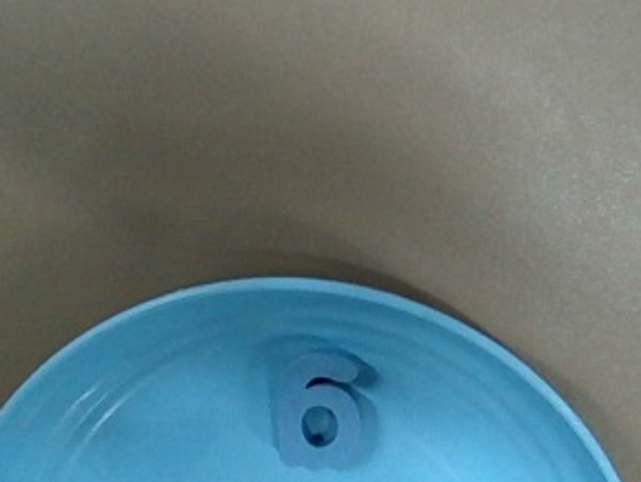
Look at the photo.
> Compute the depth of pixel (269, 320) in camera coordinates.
237 mm.
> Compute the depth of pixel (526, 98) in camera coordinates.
231 mm.
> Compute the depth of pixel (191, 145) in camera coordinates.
245 mm.
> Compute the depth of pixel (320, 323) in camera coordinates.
235 mm.
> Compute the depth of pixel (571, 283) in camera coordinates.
234 mm.
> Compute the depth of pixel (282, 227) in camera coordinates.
244 mm.
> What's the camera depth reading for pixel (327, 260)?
243 mm.
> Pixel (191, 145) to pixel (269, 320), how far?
54 mm.
